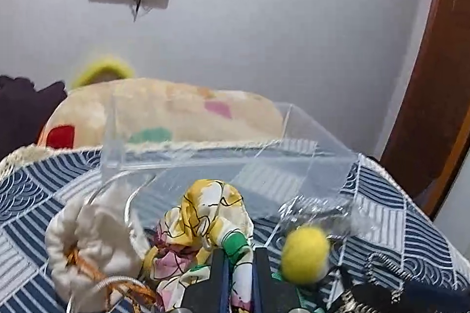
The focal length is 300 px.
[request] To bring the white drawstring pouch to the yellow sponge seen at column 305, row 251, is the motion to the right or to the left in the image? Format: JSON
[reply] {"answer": "right"}
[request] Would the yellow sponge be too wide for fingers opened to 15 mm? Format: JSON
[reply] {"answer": true}
